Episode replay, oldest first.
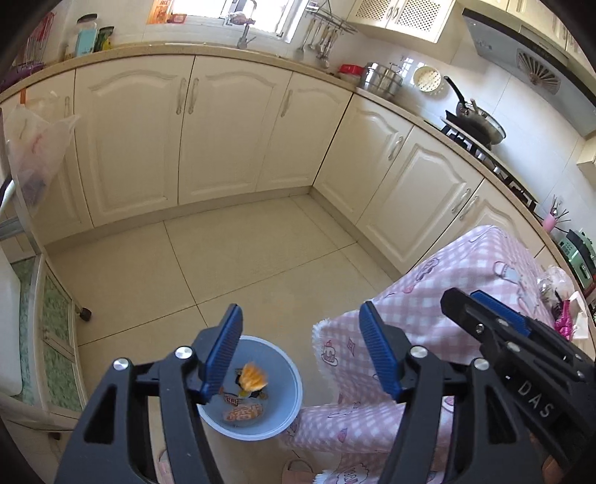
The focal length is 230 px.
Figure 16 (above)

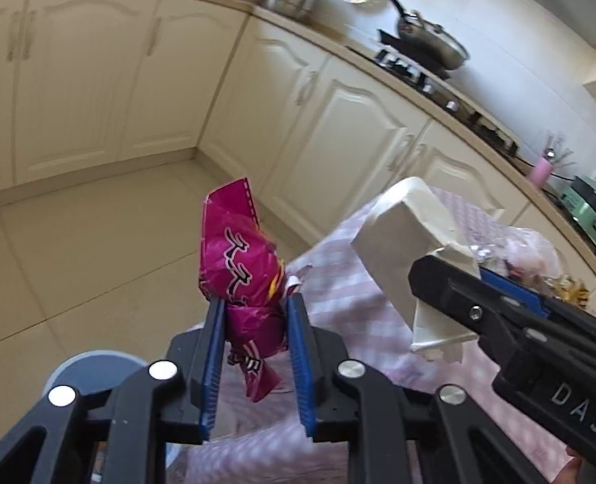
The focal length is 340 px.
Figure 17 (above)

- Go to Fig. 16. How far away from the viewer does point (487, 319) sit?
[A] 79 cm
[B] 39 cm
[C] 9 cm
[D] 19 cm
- [C] 9 cm
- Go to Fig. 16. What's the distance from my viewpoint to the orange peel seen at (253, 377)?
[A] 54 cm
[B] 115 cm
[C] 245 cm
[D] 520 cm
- [A] 54 cm
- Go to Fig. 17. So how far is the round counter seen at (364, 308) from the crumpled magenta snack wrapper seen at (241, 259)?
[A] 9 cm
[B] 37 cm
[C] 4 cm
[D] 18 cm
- [D] 18 cm
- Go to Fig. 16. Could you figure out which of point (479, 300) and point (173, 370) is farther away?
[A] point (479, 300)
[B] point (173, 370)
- [A] point (479, 300)
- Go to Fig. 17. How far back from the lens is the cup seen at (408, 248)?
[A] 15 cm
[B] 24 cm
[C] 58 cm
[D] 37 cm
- [A] 15 cm
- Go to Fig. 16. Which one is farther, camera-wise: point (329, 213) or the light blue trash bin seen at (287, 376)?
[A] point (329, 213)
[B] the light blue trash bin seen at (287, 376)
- [A] point (329, 213)
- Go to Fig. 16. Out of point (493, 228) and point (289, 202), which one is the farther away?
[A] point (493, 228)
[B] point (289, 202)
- [B] point (289, 202)
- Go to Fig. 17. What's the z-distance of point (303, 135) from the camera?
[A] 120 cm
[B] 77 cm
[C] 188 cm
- [A] 120 cm
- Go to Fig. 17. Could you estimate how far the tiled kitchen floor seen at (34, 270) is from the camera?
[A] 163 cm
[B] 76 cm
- [B] 76 cm
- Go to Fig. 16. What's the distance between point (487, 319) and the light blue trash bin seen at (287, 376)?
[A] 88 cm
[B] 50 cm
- [B] 50 cm
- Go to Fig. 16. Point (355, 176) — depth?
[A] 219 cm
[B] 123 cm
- [B] 123 cm
